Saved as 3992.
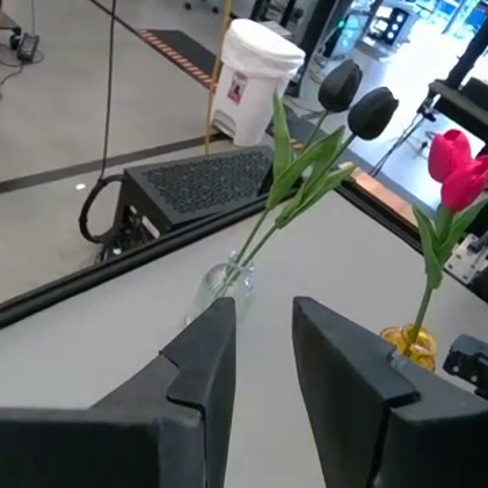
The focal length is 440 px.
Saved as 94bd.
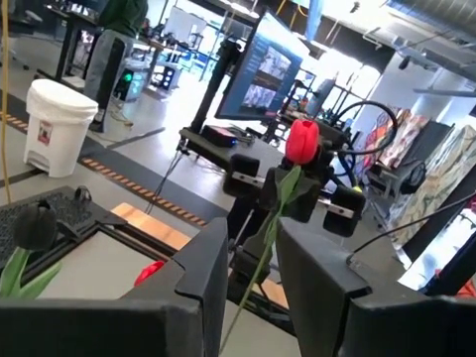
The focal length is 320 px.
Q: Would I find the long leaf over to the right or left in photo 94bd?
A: left
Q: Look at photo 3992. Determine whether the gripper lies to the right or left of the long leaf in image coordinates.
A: left
